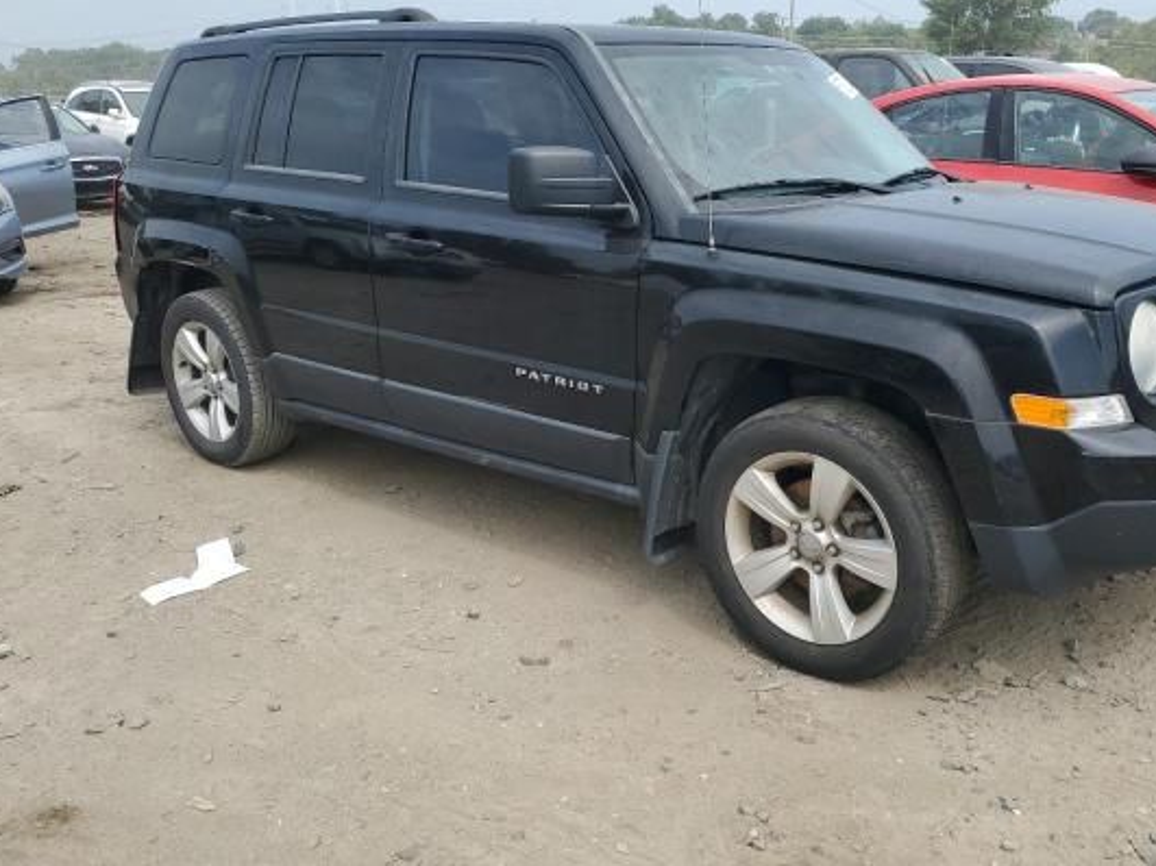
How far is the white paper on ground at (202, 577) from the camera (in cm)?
407.0
